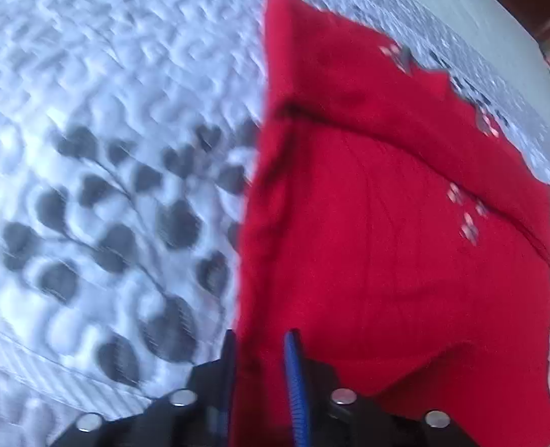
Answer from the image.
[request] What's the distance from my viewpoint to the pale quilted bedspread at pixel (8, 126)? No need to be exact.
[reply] The pale quilted bedspread at pixel (8, 126) is at a depth of 118 mm.
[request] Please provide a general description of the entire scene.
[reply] A piece of red fabric with a folded section and small pale motifs lies on a pale quilted covering decorated with grey leaf-like shapes. Part of a dark gripper is visible at the bottom edge. The image is somewhat blurred.
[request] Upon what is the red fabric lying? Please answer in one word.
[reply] Bedspread
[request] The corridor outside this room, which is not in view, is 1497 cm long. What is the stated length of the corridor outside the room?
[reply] It is 1497 cm.
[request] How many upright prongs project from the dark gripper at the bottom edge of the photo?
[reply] There are two upright prongs.
